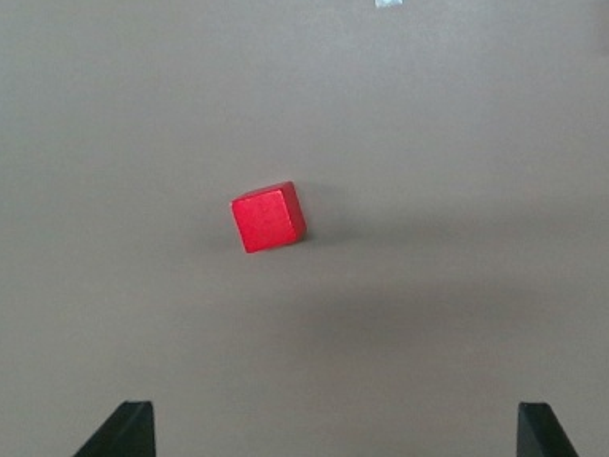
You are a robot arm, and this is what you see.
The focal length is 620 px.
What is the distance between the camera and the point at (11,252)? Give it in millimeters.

The camera is 654 mm from the point at (11,252).

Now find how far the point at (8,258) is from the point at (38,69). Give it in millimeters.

About 193 mm apart.

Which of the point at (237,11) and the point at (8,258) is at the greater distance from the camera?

It's the point at (8,258).

